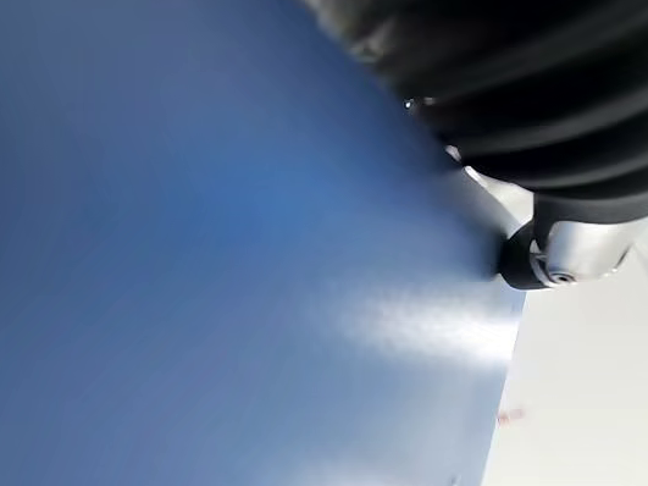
* **closest between the spot at (427, 254) and the spot at (460, 467):** the spot at (427, 254)
* **deeper of the spot at (410, 331) and the spot at (291, 217):** the spot at (410, 331)
* **camera range to the spot at (492, 332):** 0.125 m
* **lens-to-spot at (475, 326) distance:** 0.112 m
* **the spot at (447, 446) depth:** 0.103 m
* **3D dist the spot at (447, 446) to the spot at (291, 217):** 0.085 m
* **d(the spot at (410, 331), the spot at (427, 254)):** 0.018 m
